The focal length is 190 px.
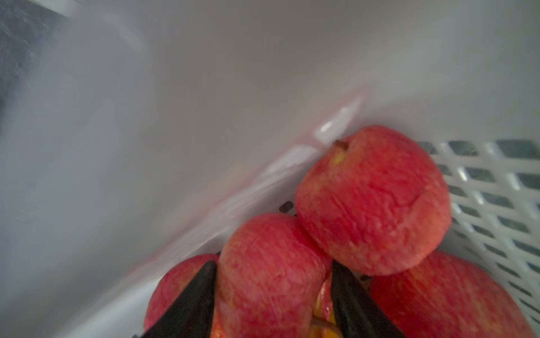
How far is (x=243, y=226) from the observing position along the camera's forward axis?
0.10 metres

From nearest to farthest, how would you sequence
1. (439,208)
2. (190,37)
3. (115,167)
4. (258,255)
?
(439,208) < (258,255) < (190,37) < (115,167)

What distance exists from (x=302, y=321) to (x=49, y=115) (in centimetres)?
21.3

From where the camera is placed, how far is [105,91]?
5.16 inches

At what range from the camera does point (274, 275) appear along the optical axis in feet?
0.25

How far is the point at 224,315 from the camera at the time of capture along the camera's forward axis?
7.7 centimetres

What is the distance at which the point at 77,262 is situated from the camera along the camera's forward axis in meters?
0.17

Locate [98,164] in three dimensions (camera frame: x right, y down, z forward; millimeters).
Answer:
(-134, 1, 145)

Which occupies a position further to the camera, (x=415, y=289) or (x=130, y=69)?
(x=130, y=69)

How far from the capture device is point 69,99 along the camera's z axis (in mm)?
137

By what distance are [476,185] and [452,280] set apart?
0.04m

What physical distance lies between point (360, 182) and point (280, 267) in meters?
0.05

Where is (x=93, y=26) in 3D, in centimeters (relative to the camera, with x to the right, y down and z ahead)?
(-11.6, -8.2, 12.2)

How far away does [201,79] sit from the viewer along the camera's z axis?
11.8 cm

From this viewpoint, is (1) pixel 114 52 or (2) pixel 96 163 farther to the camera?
(2) pixel 96 163

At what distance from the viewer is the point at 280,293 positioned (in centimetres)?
7.4

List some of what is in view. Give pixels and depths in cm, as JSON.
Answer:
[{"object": "red apple", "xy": [269, 278], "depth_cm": 7.6}]

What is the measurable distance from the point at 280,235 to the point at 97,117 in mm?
153
